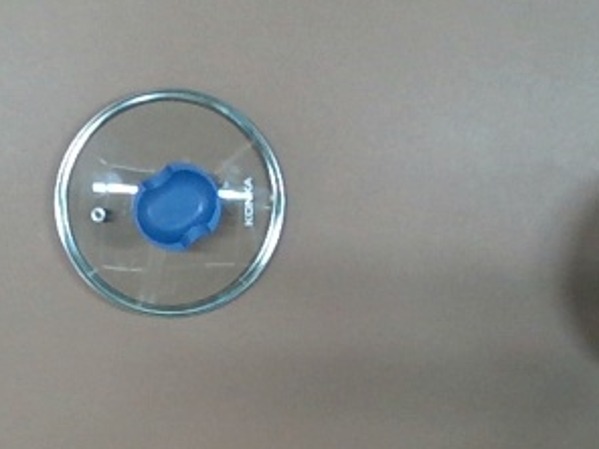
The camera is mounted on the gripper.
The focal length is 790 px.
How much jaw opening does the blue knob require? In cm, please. Best guess: 6.2 cm.
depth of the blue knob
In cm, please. About 54.8 cm.
